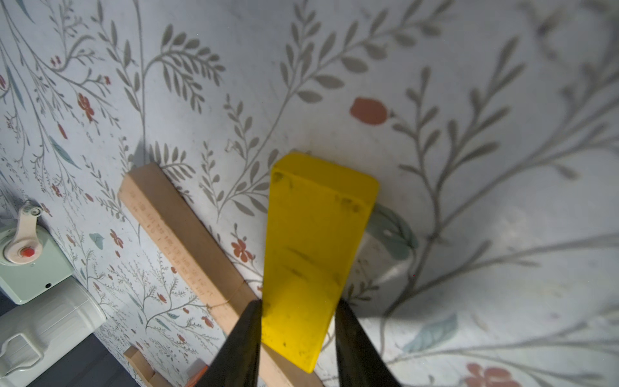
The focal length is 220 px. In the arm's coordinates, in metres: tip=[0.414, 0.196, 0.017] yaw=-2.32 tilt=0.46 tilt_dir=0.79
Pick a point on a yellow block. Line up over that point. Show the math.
Yellow block: at (310, 265)
Spot straight below the gripper: (301, 313)
Error right in the picture ≈ 0.005 m
Error up in the picture ≈ 0.034 m
Picture right, in the arm's axes = (cos(yaw), sin(yaw)) = (cos(-2.32), sin(-2.32)) = (-0.681, -0.732)
Picture up, in the arm's axes = (-sin(yaw), cos(yaw)) = (0.732, -0.681)
Move = error right × picture right + error up × picture up = 0.005 × (-0.681, -0.732) + 0.034 × (0.732, -0.681) = (0.021, -0.027) m
Goal = tip + move = (0.414, 0.196) + (0.021, -0.027) = (0.435, 0.169) m
Distance to move = √(0.021² + (-0.027)²) = 0.034 m
Lined up before moving (within 0.02 m)? 0.034 ≥ 0.02, so no
